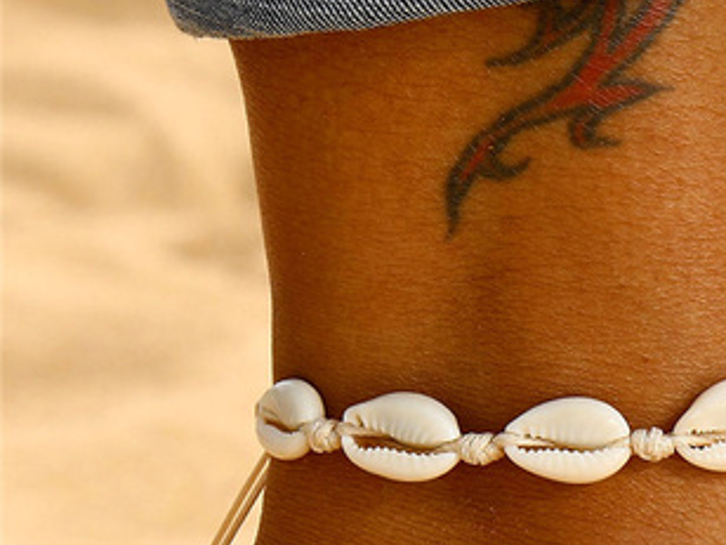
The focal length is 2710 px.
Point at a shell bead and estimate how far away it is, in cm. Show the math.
Location: (573, 432)
Endpoints: (507, 442), (628, 440)
Apparent size = sqrt((628 - 507)^2 + (442 - 440)^2) = 121 px
Physical size ≈ 1.7 cm
Depth = focal length * physical size / apparent size = 2710 * 1.7 / 121 = 38.1 cm
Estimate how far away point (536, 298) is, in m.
0.383
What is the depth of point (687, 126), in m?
0.377
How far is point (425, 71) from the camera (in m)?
0.372
